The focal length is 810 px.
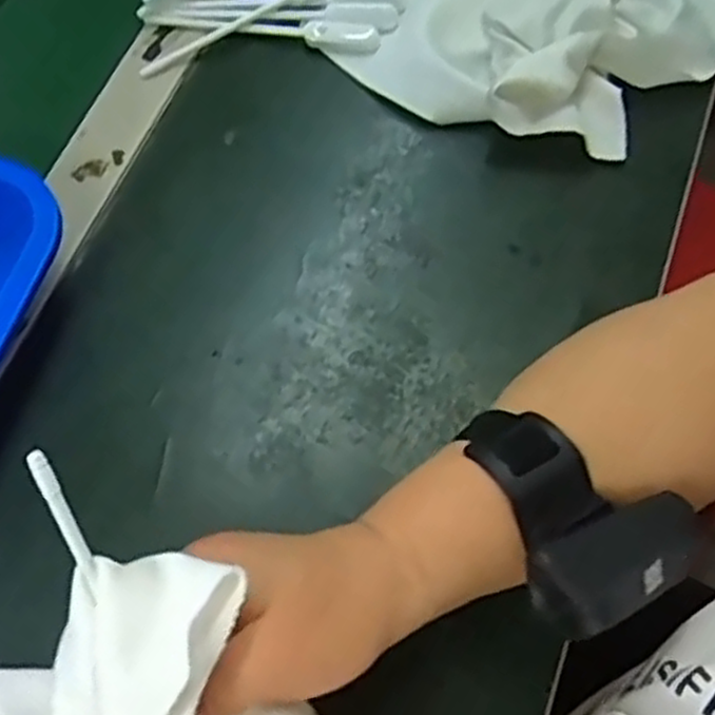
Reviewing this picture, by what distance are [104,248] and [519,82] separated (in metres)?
0.239

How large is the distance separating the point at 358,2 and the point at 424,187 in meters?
0.132

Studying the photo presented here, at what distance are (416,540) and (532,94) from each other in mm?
268

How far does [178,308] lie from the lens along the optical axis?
0.421 m

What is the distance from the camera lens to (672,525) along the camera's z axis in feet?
1.011

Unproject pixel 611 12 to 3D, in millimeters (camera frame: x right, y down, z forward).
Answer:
(140, -192, 461)

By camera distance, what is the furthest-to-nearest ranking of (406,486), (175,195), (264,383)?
(175,195), (264,383), (406,486)

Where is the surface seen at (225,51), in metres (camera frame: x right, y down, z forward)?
(-0.081, -0.187, 0.498)

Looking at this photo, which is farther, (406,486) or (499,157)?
(499,157)

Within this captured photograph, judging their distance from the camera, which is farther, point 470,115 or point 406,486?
point 470,115

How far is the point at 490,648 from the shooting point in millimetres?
343

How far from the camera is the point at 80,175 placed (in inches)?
18.06

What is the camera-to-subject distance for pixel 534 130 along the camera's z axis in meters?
0.448

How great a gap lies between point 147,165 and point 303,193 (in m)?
0.089

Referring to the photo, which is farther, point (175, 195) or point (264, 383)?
point (175, 195)

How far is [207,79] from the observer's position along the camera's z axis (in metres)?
0.488

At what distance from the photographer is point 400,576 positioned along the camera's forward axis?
0.950ft

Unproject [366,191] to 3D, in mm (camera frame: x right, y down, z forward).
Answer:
(5, -92, 454)

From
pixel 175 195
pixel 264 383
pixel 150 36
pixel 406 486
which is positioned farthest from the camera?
pixel 150 36

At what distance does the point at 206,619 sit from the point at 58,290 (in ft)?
0.782

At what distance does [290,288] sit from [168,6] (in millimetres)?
208

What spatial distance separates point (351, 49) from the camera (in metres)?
0.493

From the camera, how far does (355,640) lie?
0.282m
